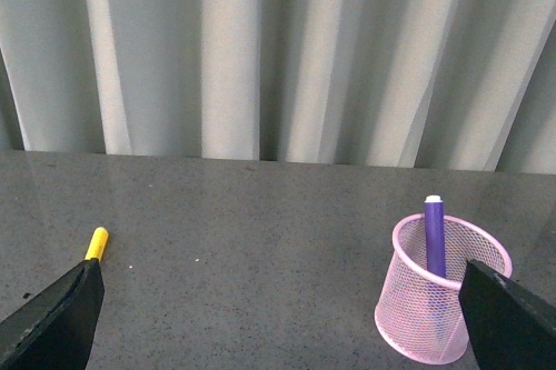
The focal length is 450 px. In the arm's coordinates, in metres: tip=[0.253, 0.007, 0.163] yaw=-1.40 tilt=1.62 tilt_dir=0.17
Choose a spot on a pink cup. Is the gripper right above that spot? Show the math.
Pink cup: pixel (410, 319)
Where the gripper would land: below the image
Offset right in the image: about 0.140 m
Offset up in the image: about 0.189 m
Image right, in the arm's axes = (cos(yaw), sin(yaw)) = (cos(-1.40), sin(-1.40)) = (0.170, -0.985)
Image up, in the arm's axes = (-sin(yaw), cos(yaw)) = (0.985, 0.170)
Move = offset right * image right + offset up * image up = 0.140 * (0.170, -0.985) + 0.189 * (0.985, 0.170) = (0.210, -0.106) m
Target = tip + move = (0.253, 0.007) + (0.210, -0.106) = (0.463, -0.099) m
Length of the move = sqrt(0.210^2 + (-0.106)^2) = 0.235 m
Lined up (within 0.02 m)? 0.235 >= 0.02, so no
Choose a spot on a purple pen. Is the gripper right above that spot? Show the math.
Purple pen: pixel (433, 239)
Where the gripper would land: below the image
Offset right in the image: about 0.161 m
Offset up in the image: about 0.225 m
Image right, in the arm's axes = (cos(yaw), sin(yaw)) = (cos(-1.40), sin(-1.40)) = (0.170, -0.985)
Image up, in the arm's axes = (-sin(yaw), cos(yaw)) = (0.985, 0.170)
Move = offset right * image right + offset up * image up = 0.161 * (0.170, -0.985) + 0.225 * (0.985, 0.170) = (0.249, -0.120) m
Target = tip + move = (0.253, 0.007) + (0.249, -0.120) = (0.502, -0.113) m
Length of the move = sqrt(0.249^2 + (-0.120)^2) = 0.276 m
Lined up (within 0.02 m)? 0.276 >= 0.02, so no
